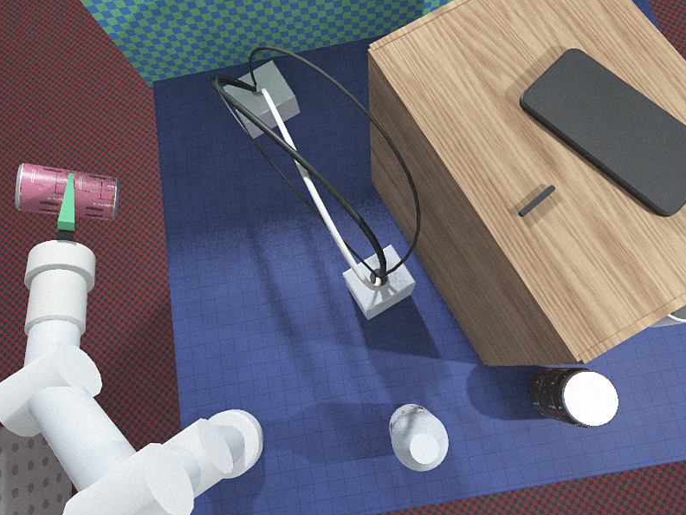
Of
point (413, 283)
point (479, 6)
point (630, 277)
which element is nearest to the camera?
point (630, 277)

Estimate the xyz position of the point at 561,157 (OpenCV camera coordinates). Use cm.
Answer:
(18.8, -8.6, 38.9)

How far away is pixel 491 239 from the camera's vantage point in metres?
0.384

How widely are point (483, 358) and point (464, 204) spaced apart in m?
0.314

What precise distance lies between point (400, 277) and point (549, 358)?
22.7 centimetres

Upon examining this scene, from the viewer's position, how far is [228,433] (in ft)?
1.896

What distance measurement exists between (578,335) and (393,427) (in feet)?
0.862

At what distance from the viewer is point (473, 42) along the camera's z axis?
1.384ft

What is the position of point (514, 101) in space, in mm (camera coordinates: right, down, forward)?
(153, -139, 405)

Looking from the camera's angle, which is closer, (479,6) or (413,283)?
(479,6)

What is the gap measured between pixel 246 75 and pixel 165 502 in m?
0.617

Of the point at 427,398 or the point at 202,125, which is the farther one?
the point at 202,125

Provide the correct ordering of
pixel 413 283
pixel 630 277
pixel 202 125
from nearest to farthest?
pixel 630 277, pixel 413 283, pixel 202 125

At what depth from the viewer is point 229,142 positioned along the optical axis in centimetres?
76.6

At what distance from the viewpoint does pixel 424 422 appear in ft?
1.679

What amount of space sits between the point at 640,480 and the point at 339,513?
1.018m

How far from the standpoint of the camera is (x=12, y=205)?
1539 millimetres

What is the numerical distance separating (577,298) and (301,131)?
0.534m

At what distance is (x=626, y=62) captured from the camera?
40.6 cm

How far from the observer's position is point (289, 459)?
25.19 inches

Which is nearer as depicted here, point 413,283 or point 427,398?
point 413,283

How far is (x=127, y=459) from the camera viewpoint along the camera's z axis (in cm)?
37.5

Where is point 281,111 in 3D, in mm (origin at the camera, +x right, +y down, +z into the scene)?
(-99, -237, 738)
